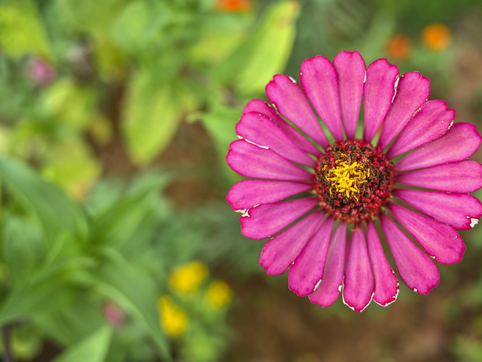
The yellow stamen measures 12 millimetres across.
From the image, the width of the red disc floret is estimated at 23 millimetres.
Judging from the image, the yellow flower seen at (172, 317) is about 21 millimetres long.
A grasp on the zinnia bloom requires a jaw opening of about 66 millimetres.
